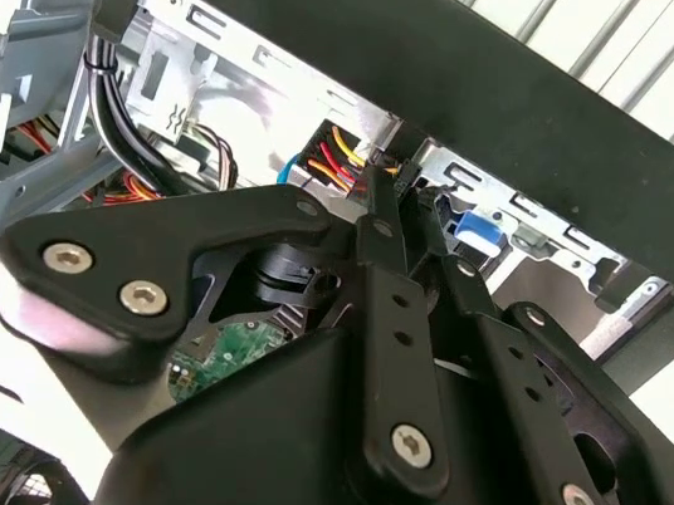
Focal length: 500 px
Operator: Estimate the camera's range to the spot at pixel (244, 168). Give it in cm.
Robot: 35.4cm
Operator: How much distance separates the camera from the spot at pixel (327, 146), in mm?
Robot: 182mm
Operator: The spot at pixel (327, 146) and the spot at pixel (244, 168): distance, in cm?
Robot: 18.4cm
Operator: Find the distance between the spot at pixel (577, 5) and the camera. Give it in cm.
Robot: 27.5cm
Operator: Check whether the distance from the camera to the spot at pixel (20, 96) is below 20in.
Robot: yes
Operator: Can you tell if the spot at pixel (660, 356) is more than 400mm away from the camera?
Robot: no
